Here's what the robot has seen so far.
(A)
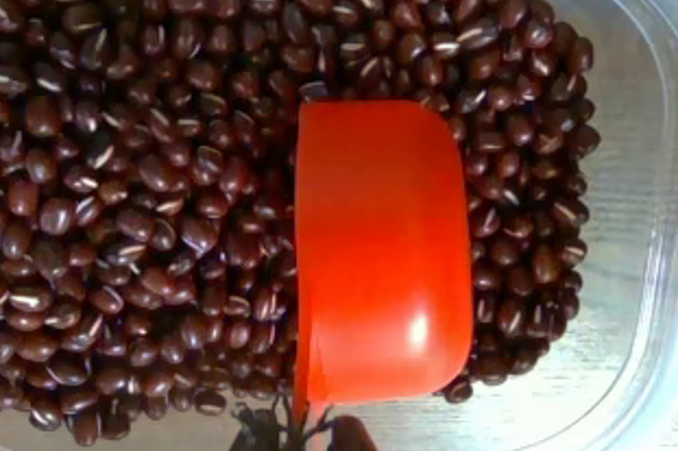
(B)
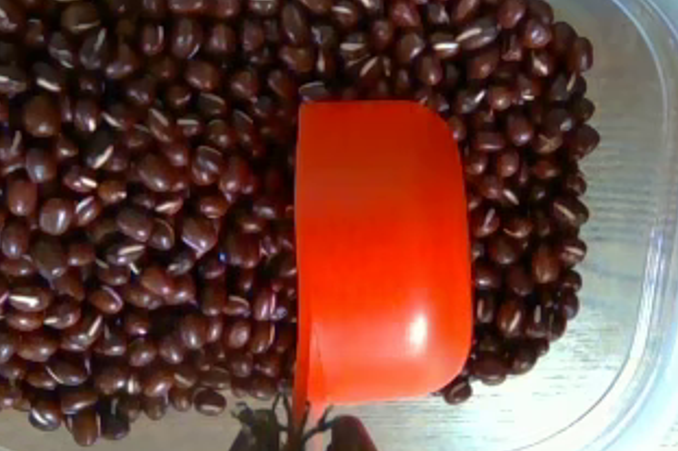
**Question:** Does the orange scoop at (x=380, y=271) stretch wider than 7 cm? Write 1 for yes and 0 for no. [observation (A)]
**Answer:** 0

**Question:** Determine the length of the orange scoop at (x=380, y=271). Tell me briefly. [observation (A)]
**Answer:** 5.1 cm, roughly.

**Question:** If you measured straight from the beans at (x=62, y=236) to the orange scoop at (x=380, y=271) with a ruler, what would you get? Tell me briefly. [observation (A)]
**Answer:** roughly 6.3 cm

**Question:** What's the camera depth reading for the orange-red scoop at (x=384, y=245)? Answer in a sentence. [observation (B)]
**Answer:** The camera is 11.3 cm from the orange-red scoop at (x=384, y=245).

